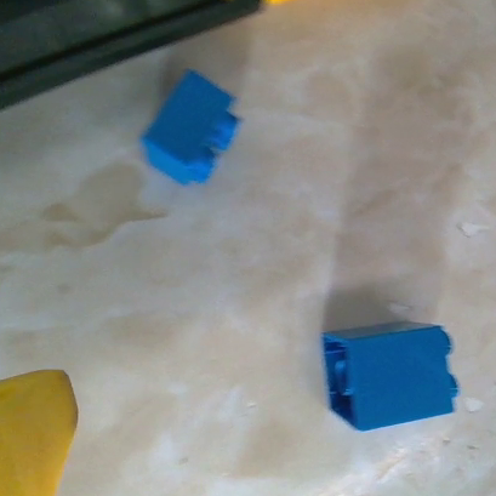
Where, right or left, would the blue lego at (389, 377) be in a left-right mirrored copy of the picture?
Left
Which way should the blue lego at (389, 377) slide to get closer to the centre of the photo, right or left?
Left
